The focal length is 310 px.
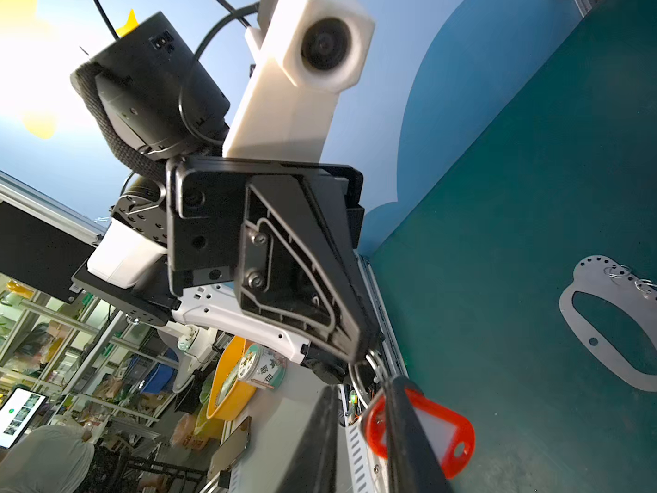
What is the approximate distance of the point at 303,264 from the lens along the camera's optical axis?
0.127 meters

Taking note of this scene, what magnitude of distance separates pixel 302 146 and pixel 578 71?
626 millimetres

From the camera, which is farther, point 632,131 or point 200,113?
point 632,131

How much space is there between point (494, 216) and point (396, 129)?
0.291m

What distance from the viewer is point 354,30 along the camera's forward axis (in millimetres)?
114

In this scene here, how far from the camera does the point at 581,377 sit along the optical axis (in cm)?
30.8

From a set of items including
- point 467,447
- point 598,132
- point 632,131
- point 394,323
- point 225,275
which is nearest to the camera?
point 467,447

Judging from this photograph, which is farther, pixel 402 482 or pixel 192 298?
pixel 192 298

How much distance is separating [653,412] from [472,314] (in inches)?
8.32

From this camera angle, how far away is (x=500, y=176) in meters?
0.536

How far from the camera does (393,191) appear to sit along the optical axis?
73.8cm

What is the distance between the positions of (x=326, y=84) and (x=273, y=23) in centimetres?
3.1

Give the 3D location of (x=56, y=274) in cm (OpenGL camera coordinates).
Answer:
(-62.9, -5.6, -80.3)

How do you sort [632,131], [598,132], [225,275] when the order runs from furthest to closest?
[598,132] > [632,131] > [225,275]

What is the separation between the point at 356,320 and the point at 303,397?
0.655 m

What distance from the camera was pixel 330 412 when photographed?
85 millimetres

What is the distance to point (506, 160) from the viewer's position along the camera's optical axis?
0.543m

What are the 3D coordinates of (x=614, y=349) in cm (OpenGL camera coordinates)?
(28.8, -9.7, -29.4)

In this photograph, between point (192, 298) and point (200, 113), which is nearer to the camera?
point (200, 113)

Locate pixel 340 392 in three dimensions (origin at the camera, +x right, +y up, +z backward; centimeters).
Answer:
(2.8, -25.2, -60.6)

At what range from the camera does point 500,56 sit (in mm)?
599

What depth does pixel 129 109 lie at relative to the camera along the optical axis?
0.184m

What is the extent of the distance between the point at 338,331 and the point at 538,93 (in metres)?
0.677
